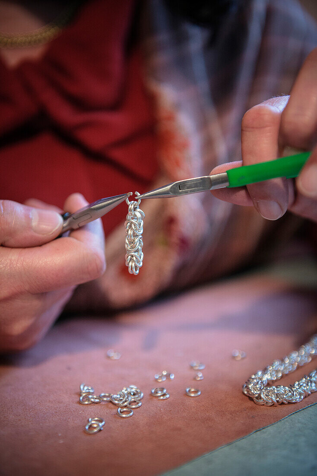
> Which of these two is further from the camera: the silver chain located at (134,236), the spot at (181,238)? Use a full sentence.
Seen from the camera, of the silver chain located at (134,236) and the spot at (181,238) the further one is the spot at (181,238).
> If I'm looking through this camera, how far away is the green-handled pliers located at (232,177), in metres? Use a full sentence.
Relative to the camera, the green-handled pliers located at (232,177) sits at a depth of 0.210 m.
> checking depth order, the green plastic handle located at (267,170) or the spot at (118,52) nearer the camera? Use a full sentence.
The green plastic handle located at (267,170) and the spot at (118,52) differ in depth, and the closer of them is the green plastic handle located at (267,170).
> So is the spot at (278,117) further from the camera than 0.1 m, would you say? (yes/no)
Yes
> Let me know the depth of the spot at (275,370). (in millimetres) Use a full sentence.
The distance between the lens and the spot at (275,370) is 237 mm.
